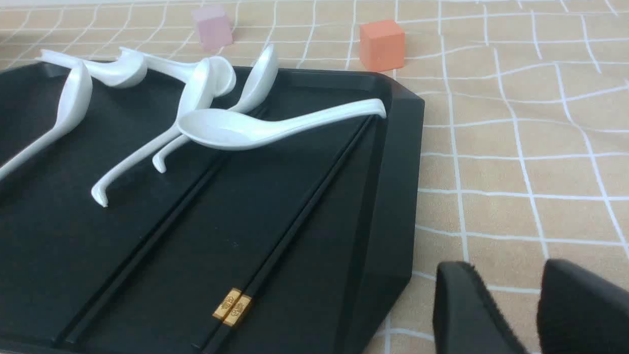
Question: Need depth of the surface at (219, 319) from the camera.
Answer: Roughly 10.3 inches.

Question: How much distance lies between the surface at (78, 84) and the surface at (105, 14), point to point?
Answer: Roughly 9.9 inches.

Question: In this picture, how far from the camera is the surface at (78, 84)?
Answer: Roughly 16.7 inches.

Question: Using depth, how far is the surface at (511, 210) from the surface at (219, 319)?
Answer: Roughly 7.8 inches.

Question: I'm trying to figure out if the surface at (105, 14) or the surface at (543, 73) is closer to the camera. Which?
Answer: The surface at (543, 73).

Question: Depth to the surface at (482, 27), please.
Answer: Roughly 19.7 inches.

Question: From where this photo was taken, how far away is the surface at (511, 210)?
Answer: Roughly 11.9 inches.

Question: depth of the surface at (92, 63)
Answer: Roughly 18.4 inches.

